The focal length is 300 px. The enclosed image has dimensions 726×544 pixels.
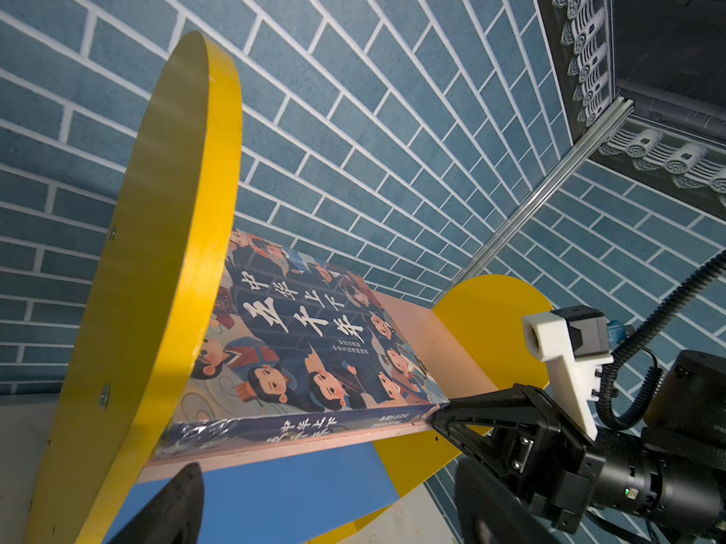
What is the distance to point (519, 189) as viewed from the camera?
0.82 meters

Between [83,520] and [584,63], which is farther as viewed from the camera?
[584,63]

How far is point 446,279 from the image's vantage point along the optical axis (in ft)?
3.05

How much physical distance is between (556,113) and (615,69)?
5.28 inches

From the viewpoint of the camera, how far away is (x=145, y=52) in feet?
0.94

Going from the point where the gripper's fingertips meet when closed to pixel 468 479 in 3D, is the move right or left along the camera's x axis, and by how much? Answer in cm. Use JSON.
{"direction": "right", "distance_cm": 4.0}

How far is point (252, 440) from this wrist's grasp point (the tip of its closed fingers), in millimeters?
73

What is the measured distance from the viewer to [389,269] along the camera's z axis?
74.1 cm

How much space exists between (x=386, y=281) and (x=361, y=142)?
353 mm

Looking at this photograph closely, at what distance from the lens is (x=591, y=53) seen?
0.65 m

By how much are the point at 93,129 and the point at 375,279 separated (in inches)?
21.75

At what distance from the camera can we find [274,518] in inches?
14.64

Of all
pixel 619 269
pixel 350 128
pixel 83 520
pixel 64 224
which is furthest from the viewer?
pixel 619 269

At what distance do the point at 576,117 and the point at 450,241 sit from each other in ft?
1.14

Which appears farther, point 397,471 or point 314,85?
point 397,471

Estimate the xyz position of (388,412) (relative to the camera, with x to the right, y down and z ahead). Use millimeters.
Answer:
(16, 93, 210)

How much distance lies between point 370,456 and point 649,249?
70.5cm

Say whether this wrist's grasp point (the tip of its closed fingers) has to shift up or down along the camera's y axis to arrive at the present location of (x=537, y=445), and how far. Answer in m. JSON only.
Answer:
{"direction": "down", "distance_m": 0.057}

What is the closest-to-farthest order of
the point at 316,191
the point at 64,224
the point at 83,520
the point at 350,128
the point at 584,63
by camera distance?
the point at 83,520 → the point at 64,224 → the point at 350,128 → the point at 316,191 → the point at 584,63

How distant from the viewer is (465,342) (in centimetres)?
53.3

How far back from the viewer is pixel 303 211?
0.50 meters

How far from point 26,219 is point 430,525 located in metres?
0.94

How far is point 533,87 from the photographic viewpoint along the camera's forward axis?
2.028 ft

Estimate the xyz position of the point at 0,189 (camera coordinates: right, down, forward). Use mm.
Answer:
(-368, -80, 277)

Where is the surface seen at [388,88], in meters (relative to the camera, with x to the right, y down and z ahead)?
(0.032, -0.238, 0.457)

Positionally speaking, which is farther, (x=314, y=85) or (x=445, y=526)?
(x=445, y=526)

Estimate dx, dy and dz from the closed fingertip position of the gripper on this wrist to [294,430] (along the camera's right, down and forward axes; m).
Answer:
(-0.026, 0.023, 0.068)
